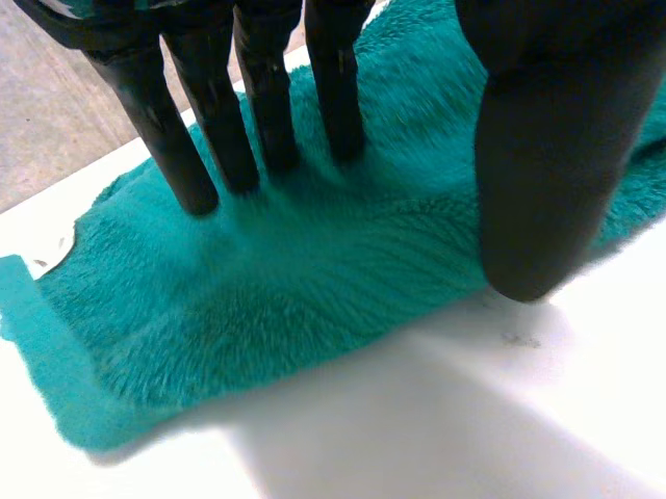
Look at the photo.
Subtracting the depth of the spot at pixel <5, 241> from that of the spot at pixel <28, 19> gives 14 centimeters.
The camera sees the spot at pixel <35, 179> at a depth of 58 centimeters.
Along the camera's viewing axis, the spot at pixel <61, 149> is 59 centimeters out.
